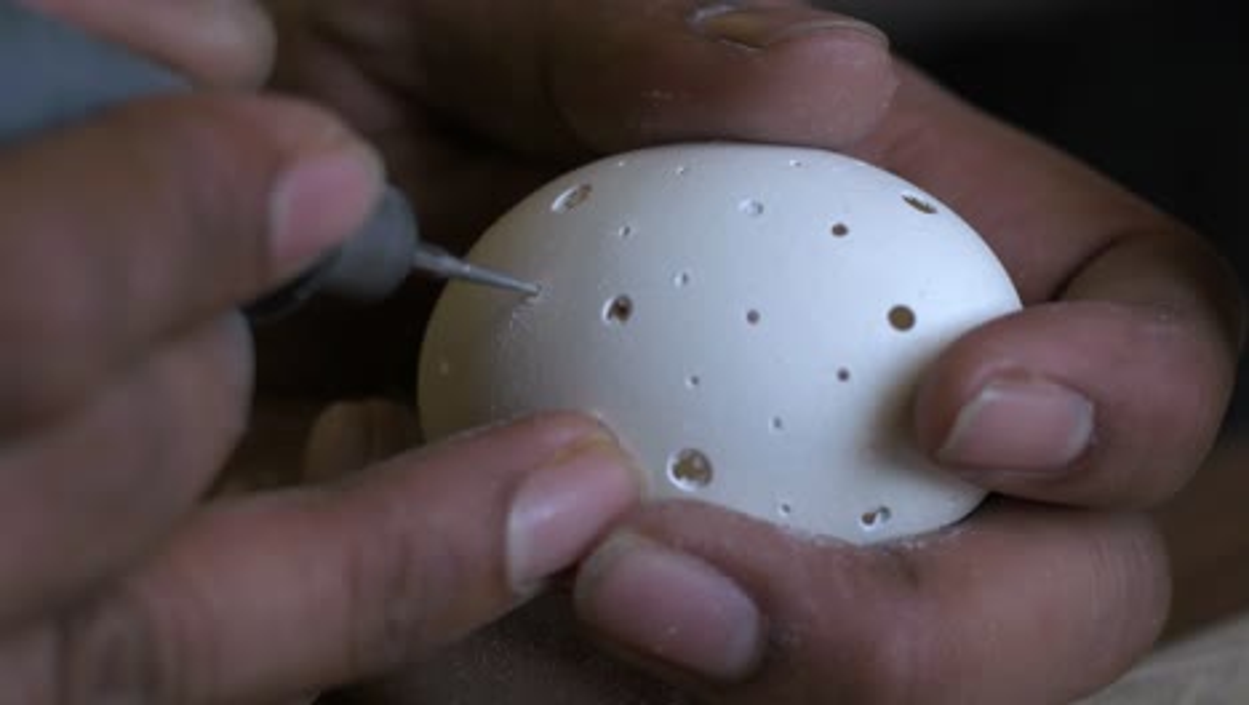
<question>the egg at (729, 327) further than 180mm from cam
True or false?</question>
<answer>true</answer>
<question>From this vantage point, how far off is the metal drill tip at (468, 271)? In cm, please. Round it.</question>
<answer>25cm</answer>
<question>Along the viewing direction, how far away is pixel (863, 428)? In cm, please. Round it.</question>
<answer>25cm</answer>
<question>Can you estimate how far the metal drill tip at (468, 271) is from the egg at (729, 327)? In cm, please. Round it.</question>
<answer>3cm</answer>
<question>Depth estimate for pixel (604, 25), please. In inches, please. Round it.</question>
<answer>12in</answer>
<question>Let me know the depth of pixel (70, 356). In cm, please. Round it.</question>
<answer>19cm</answer>
